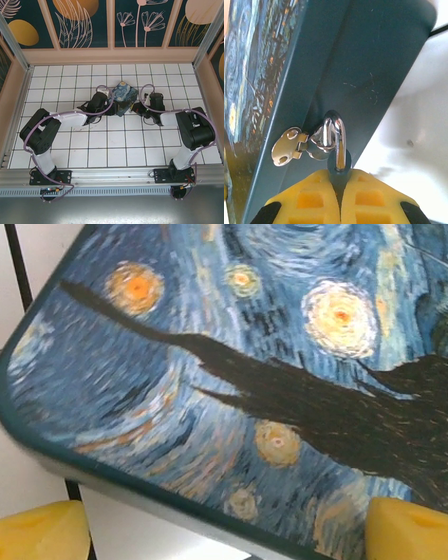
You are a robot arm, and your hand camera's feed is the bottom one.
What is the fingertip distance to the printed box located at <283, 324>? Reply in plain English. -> The Euclidean distance from the gripper fingertips to the printed box located at <283, 324> is 5.0 cm.
